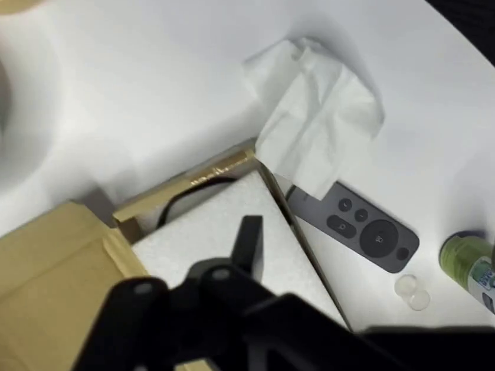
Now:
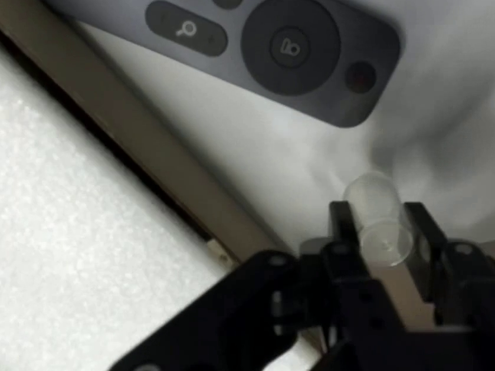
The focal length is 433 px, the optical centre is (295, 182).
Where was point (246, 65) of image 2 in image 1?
[360, 243]
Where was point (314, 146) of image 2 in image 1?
[376, 279]
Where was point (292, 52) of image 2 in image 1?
[380, 241]
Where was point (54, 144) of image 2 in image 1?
[307, 273]
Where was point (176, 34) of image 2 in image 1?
[336, 228]
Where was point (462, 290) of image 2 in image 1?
on the gripper
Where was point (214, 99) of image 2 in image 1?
[340, 254]
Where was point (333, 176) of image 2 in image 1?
[381, 294]
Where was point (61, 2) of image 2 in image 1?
[295, 210]
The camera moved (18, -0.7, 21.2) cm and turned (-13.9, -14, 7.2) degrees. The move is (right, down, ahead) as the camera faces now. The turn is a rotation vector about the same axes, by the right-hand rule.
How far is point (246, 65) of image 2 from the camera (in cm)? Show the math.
Same point in image 1: (360, 243)
Lens distortion: small
With the camera's turn undone = (360, 243) rotated by (13.9, 14, -7.2) degrees = (476, 121)
Disparity in x = 476 - 246 = 230 px
Pixels from centre = 476 - 295 = 181 px
Depth = (focal length * move right - pixels from centre * move ahead) / disparity = (433 * 18 - 181 * 21.2) / 230 = (7794 - 3837.2) / 230 = 3956.8 / 230 = 17.2 cm
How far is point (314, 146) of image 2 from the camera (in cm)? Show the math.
Same point in image 1: (376, 279)
Lens distortion: small
With the camera's turn undone = (376, 279) rotated by (13.9, 14, -7.2) degrees = (496, 157)
Disparity in x = 496 - 314 = 182 px
Pixels from centre = 496 - 295 = 201 px
Depth = (focal length * move right - pixels from centre * move ahead) / disparity = (433 * 18 - 201 * 21.2) / 182 = (7794 - 4261.2) / 182 = 3532.8 / 182 = 19.4 cm
